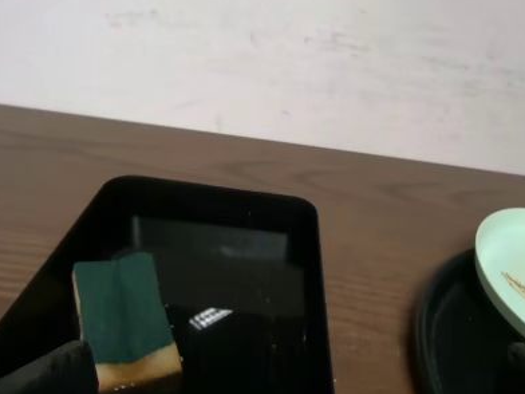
Operator: If an object at the centre and the small tray at (464,337) were listed from right to left, would the small tray at (464,337) be listed after or before the centre object?
Robot: before
Operator: To measure how far the green scouring sponge is from the gripper, holding the tape's zero end at the green scouring sponge, which way would the tape run as seen from the camera, left or right?
Robot: right
Operator: Which of the image's two halves, left or right, should you print if you want the green scouring sponge in the print?
Robot: left
